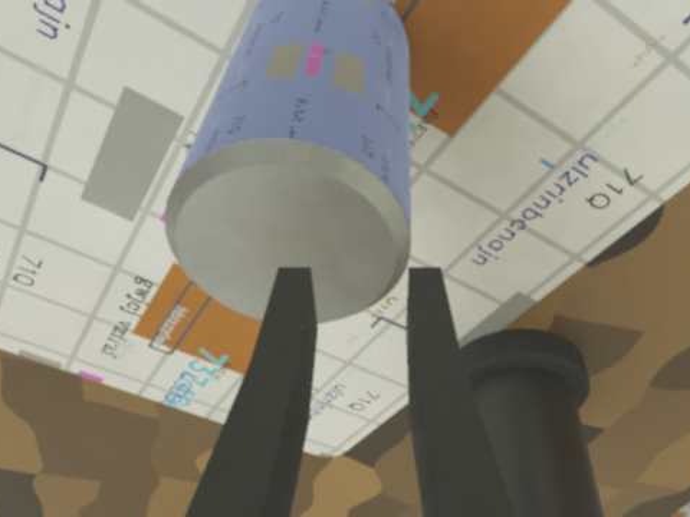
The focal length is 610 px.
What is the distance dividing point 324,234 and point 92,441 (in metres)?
0.414

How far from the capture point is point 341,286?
0.554 ft

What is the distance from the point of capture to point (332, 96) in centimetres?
16.0

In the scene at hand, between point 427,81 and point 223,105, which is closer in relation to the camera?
point 223,105

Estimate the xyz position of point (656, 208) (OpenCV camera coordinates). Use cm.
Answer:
(15.5, -2.5, 29.3)

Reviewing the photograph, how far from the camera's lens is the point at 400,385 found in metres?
0.411

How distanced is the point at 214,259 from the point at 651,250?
24.6 centimetres

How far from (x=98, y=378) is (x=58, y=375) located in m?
0.027

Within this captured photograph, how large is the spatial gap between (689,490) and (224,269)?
19.46 inches

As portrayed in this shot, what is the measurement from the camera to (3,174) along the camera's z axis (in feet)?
1.009

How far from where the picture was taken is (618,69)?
0.802 feet

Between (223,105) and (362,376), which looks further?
(362,376)

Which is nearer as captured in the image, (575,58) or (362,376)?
(575,58)

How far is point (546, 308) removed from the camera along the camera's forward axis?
34.8 centimetres

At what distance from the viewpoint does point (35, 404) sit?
45.6 centimetres

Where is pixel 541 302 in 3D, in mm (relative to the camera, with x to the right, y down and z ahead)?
(114, 25, 345)

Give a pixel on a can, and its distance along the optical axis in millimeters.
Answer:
(302, 161), 142 millimeters

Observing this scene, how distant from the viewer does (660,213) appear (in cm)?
29.4
